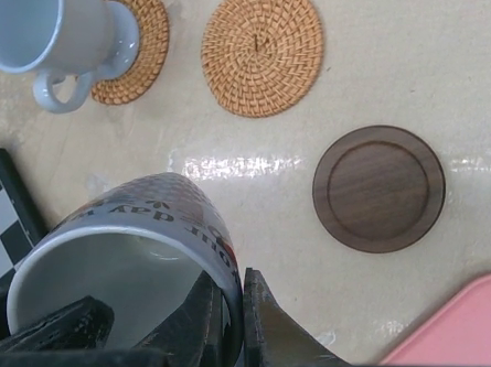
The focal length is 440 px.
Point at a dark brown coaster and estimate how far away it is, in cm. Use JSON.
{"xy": [380, 181], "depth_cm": 30.3}
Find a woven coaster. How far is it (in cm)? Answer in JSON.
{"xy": [263, 39], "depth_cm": 32.4}
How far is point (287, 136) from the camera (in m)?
0.332
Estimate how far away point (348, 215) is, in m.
0.315
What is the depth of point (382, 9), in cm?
29.6
